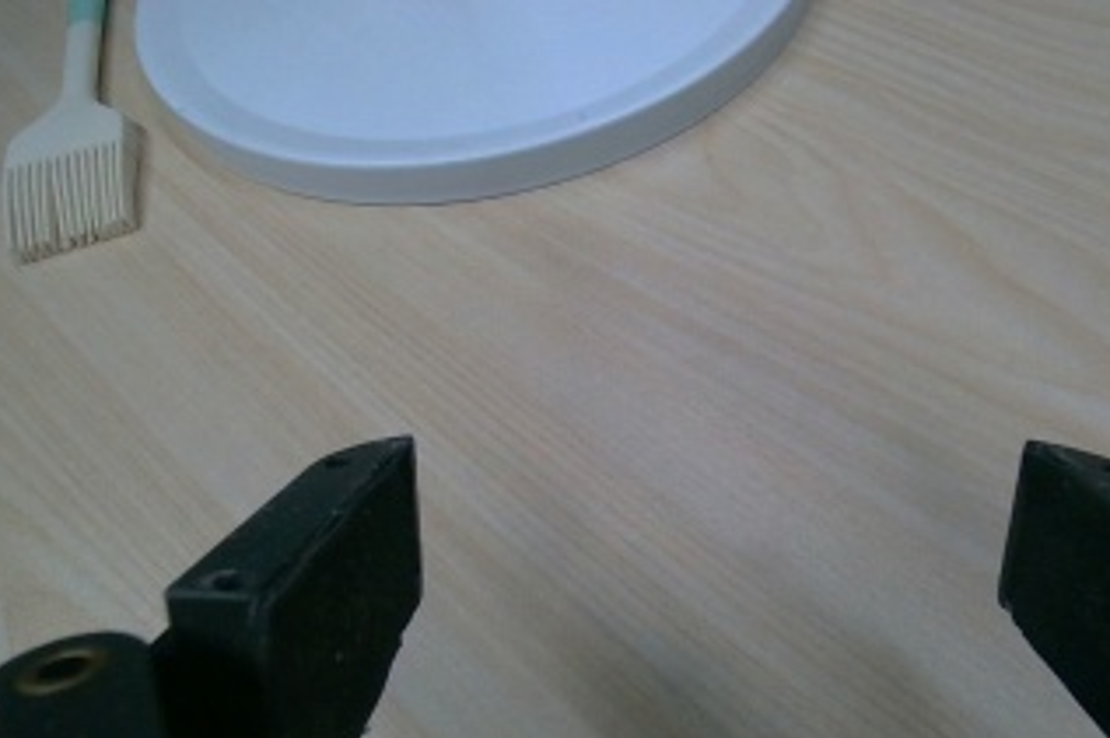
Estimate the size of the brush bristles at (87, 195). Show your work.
Real size ≈ 3.0 cm
Opposite edges: (9, 217), (130, 184)
Apparent size = √((130 - 9)² + (217 - 184)²) = 125 px
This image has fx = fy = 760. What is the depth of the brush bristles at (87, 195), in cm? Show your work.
Depth = focal length × real size / apparent size = 760 × 3.0 / 125 = 18.2 cm
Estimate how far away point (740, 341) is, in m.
0.16
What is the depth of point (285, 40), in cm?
21.0
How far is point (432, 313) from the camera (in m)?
0.17
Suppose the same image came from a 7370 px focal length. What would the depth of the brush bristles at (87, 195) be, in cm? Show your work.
Depth = focal length × real size / apparent size = 7370 × 3.0 / 125 = 176.9 cm
